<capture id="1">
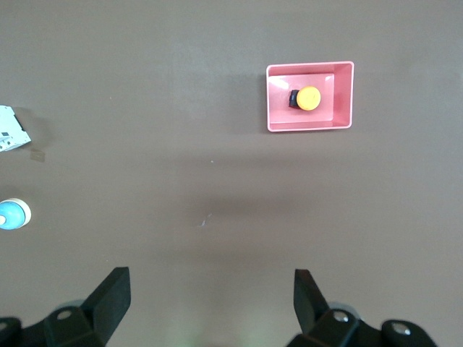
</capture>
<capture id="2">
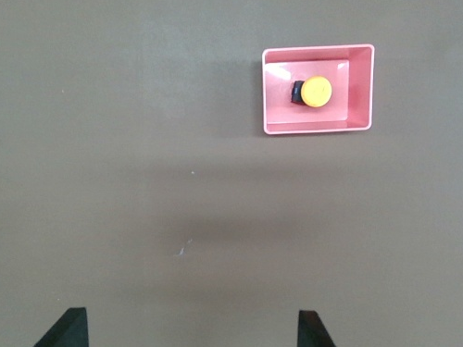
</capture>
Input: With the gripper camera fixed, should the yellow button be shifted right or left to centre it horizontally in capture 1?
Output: Left.
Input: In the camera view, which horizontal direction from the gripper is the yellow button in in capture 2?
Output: Right.
